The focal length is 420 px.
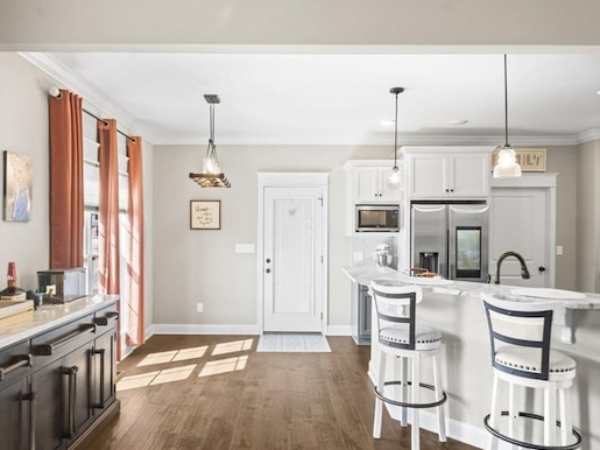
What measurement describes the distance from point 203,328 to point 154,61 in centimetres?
377

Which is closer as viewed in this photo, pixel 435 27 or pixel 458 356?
pixel 435 27

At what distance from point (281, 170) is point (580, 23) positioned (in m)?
3.95

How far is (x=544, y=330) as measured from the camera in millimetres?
2245

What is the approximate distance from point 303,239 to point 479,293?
3.42m

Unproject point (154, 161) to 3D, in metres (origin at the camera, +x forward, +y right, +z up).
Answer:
(5.84, -2.07, 0.90)

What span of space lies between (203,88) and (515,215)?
4.48 m

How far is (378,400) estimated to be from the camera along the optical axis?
2903 millimetres

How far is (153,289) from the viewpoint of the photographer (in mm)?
5814

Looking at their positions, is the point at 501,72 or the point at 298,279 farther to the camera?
the point at 298,279

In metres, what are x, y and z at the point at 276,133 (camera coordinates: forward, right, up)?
(5.69, -0.32, 1.24)

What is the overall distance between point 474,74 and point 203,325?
14.8 ft

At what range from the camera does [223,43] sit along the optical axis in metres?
2.33

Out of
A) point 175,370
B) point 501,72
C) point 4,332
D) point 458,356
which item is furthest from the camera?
point 175,370

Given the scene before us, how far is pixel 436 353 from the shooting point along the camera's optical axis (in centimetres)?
285

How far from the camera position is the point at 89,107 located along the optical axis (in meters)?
3.91

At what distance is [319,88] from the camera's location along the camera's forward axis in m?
3.97

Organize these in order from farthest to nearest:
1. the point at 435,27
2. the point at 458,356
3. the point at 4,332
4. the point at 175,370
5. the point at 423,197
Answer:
1. the point at 423,197
2. the point at 175,370
3. the point at 458,356
4. the point at 435,27
5. the point at 4,332

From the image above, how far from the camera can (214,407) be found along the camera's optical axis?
3.49 metres

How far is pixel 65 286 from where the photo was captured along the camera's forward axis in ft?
9.43

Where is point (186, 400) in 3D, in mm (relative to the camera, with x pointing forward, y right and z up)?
(3611, -990, -1534)

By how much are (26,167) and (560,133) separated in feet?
20.3

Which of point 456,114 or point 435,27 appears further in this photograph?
point 456,114
